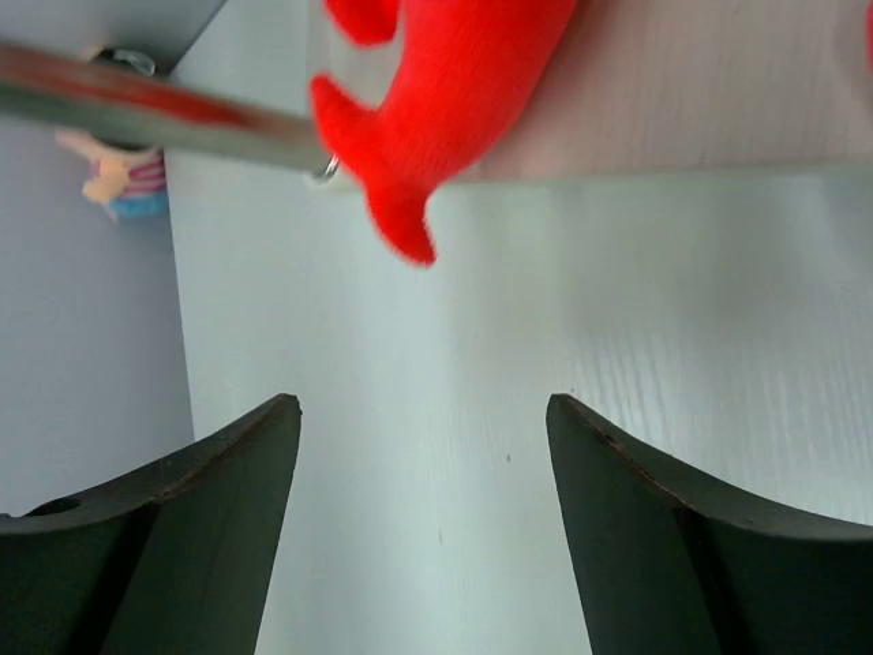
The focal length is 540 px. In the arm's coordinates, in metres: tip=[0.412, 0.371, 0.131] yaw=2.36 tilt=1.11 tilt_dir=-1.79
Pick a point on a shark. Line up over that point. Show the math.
Shark: pixel (437, 96)
Spot straight below the gripper: (616, 378)
Gap right in the image ≈ 0.004 m
Gap up in the image ≈ 0.084 m
Image right, in the arm's axes = (cos(yaw), sin(yaw)) = (cos(2.36), sin(2.36)) = (-0.710, 0.704)
Image up, in the arm's axes = (-sin(yaw), cos(yaw)) = (-0.704, -0.710)
Move = gap right · image right + gap up · image up = 0.004 · (-0.710, 0.704) + 0.084 · (-0.704, -0.710) = (-0.062, -0.057) m
Goal = tip + move = (0.412, 0.371) + (-0.062, -0.057) = (0.350, 0.314) m
Length of the move = √((-0.062)² + (-0.057)²) = 0.084 m
Lined up already (within 0.02 m)? 0.084 ≥ 0.02, so no
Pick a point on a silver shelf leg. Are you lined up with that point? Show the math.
Silver shelf leg: pixel (150, 116)
Spot straight below the gripper: (616, 378)
Gap right in the image ≈ -0.101 m
Gap up in the image ≈ 0.096 m
Image right, in the arm's axes = (cos(yaw), sin(yaw)) = (cos(2.36), sin(2.36)) = (-0.710, 0.704)
Image up, in the arm's axes = (-sin(yaw), cos(yaw)) = (-0.704, -0.710)
Move = gap right · image right + gap up · image up = -0.101 · (-0.710, 0.704) + 0.096 · (-0.704, -0.710) = (0.004, -0.139) m
Goal = tip + move = (0.412, 0.371) + (0.004, -0.139) = (0.416, 0.232) m
Length of the move = √(0.004² + (-0.139)²) = 0.139 m
Lined up (within 0.02 m)? 0.139 ≥ 0.02, so no
